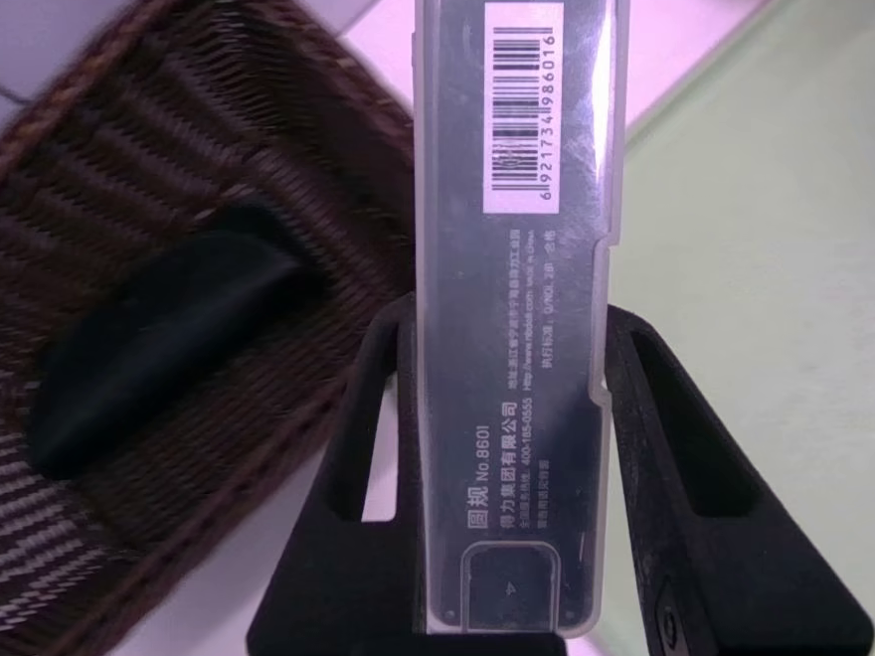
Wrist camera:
Okay, and how long is the folded black cloth, in centimetres?
=> 17.4
What depth would a depth sensor at the camera report for the translucent grey plastic case, in centimetres?
=> 9.3
From this photo, how wide is the folded black cloth, in centimetres?
=> 6.4
i need the depth for the folded black cloth
[centimetres]
=> 31.6
